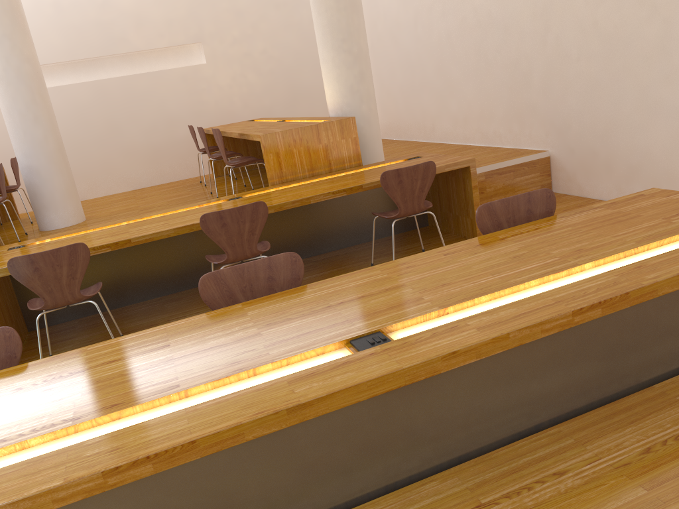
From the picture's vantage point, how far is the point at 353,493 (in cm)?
141

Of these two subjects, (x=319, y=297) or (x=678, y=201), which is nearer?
(x=319, y=297)

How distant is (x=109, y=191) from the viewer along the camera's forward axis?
743 centimetres

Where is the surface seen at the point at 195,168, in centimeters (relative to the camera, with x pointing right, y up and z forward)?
(-190, 113, 774)

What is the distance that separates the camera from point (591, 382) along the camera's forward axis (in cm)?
161

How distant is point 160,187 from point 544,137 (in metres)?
4.52

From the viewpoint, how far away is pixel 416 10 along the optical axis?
6707mm

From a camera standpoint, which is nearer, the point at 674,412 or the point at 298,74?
the point at 674,412

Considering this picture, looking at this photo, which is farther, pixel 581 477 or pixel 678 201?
pixel 678 201

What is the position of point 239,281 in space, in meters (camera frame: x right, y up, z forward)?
(-0.36, -0.10, 2.13)

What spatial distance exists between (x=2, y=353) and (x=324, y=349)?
110 centimetres

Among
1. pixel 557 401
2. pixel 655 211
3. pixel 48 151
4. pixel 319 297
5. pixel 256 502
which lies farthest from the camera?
pixel 48 151

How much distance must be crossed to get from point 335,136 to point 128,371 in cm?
319

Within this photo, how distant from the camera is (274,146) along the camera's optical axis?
4.35 m

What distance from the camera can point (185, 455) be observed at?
4.04 feet

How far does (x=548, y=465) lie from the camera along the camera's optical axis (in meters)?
1.43

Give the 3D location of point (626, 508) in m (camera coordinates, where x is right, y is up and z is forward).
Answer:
(0.62, -0.55, 1.26)

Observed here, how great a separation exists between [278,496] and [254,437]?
18 centimetres

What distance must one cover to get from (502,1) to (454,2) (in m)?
0.80

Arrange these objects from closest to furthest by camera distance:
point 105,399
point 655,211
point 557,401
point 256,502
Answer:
point 256,502 → point 105,399 → point 557,401 → point 655,211

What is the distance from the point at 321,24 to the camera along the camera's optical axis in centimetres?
483

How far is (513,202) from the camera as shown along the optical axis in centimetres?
243

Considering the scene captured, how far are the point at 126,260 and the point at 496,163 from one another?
3091 millimetres
